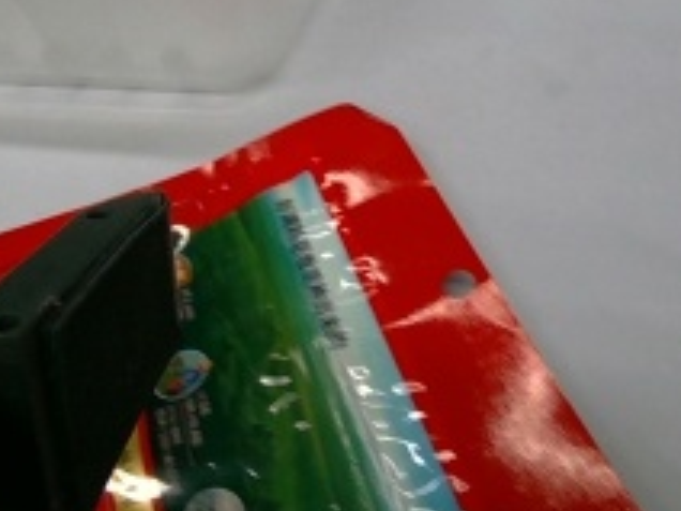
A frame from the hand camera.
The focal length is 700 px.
1. I'd like to know the distance between the surface at x=576, y=81 and the surface at x=393, y=403. (in millimetres) Leave out the unit.
124
2. I'd like to know the distance between the surface at x=477, y=255 and the surface at x=309, y=425. (in millimetres) Leave out the unit.
56
3. I'd like to know the distance between the surface at x=467, y=345 and the surface at x=107, y=319. (in millimetres) Leave out the unit.
92
4. What's the camera depth reading for the surface at x=576, y=81 in millimetres? Leave out the unit.
213
5. Which one is deeper in the image, the surface at x=107, y=319 or the surface at x=477, y=255?
surface at x=477, y=255
6. which is nearer, the surface at x=618, y=40 or the surface at x=467, y=345
surface at x=467, y=345
